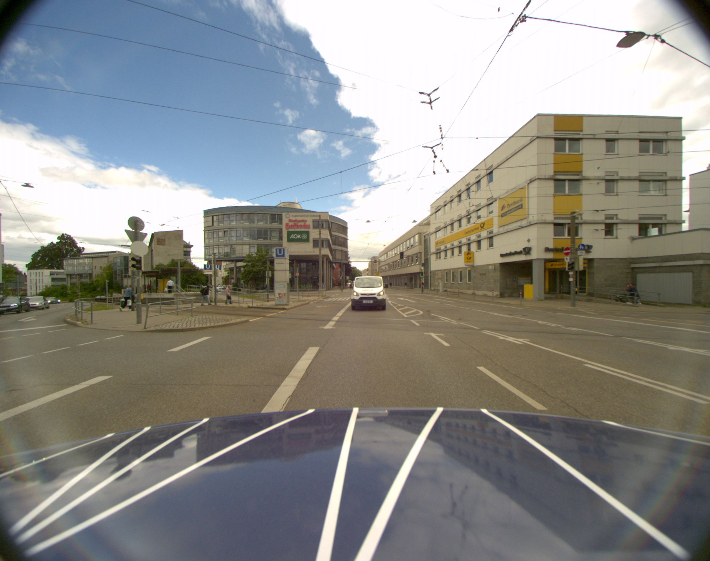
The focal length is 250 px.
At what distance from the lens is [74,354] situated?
247 inches

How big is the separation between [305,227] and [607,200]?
3897 cm

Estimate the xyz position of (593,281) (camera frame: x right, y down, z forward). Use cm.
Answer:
(1950, -12, 2051)

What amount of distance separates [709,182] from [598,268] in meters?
26.6

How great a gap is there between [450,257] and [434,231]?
824 cm

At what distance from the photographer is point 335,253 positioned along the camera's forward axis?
203ft

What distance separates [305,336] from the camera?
7.72 m

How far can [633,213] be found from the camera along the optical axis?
20.3 meters

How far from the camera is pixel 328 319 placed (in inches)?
442

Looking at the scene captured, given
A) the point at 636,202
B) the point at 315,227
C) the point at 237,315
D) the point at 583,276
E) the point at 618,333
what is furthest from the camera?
the point at 315,227

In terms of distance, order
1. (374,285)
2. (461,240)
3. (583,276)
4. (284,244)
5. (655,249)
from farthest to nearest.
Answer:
(284,244), (461,240), (583,276), (655,249), (374,285)

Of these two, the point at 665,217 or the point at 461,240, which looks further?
the point at 461,240

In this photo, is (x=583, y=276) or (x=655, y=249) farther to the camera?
(x=583, y=276)

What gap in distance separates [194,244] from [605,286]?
86574 mm

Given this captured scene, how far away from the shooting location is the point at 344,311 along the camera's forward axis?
1467 cm

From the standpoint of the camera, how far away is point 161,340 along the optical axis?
7594mm

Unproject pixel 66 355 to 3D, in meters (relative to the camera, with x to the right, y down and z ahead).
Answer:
(-7.16, 1.79, 6.17)

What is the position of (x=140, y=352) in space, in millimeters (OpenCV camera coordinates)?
(-5527, 1760, 6395)

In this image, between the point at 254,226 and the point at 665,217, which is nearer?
the point at 665,217

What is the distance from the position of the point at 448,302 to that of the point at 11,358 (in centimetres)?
2189

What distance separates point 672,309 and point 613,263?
18.5ft

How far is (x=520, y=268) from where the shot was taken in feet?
81.7

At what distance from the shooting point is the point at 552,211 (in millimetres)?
19896
